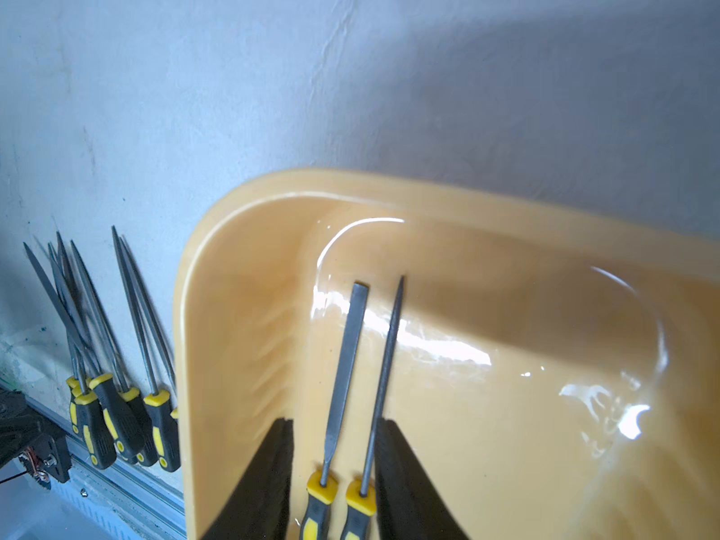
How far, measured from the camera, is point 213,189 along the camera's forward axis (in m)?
0.15

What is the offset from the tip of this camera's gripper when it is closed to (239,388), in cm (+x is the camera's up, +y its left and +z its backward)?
(0.4, 4.3, -2.8)

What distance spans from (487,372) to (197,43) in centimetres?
18.6

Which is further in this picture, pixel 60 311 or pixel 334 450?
pixel 60 311

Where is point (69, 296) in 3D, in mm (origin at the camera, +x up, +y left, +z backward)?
(-20, 231, -221)

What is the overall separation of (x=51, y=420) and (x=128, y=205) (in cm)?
30.4

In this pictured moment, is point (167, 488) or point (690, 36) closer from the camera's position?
point (690, 36)

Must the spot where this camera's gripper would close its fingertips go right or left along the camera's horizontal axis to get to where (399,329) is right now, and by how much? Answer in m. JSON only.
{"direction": "right", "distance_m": 0.025}

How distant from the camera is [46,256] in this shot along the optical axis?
0.22m

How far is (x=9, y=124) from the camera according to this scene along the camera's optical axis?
194mm

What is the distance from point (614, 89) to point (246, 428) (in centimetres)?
17.7

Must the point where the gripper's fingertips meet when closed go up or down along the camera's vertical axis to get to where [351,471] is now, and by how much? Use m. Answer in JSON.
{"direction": "down", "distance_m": 0.053}

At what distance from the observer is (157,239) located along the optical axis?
17.6cm

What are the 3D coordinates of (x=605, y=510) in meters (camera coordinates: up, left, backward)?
(-0.086, -0.093, -0.125)

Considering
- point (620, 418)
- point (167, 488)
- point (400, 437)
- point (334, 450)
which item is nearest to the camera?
point (400, 437)

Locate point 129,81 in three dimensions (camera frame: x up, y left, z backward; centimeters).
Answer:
(9.4, 12.3, -15.0)

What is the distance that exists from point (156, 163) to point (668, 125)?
8.36 inches

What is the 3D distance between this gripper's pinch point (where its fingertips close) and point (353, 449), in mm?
78

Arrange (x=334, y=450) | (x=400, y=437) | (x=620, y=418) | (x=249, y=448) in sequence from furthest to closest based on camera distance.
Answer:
1. (x=334, y=450)
2. (x=249, y=448)
3. (x=620, y=418)
4. (x=400, y=437)

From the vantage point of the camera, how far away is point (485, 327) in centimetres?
12.4

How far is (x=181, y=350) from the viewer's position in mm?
90

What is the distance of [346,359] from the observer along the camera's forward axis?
14.6cm

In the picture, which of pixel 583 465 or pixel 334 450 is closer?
pixel 583 465

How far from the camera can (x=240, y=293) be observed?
104 mm

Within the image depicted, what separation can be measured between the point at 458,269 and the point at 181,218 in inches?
5.86

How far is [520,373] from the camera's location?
0.411ft

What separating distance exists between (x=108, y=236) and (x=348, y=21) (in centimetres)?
19.5
